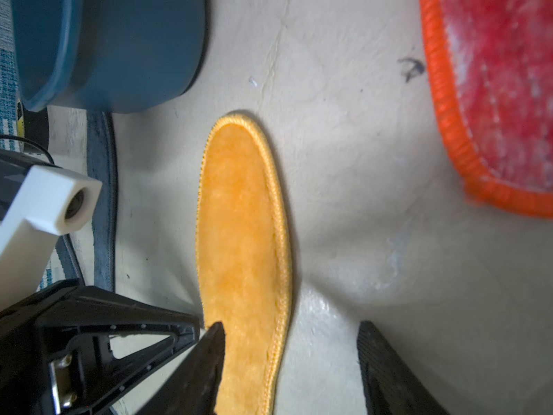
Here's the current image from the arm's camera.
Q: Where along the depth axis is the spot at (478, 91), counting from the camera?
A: roughly 2.5 inches
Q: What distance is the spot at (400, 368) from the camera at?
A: roughly 2.7 inches
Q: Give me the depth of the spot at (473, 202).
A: roughly 2.8 inches
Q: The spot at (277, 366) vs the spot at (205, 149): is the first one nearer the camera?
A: yep
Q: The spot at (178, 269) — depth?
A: roughly 7.4 inches
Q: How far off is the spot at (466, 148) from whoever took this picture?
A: roughly 2.6 inches
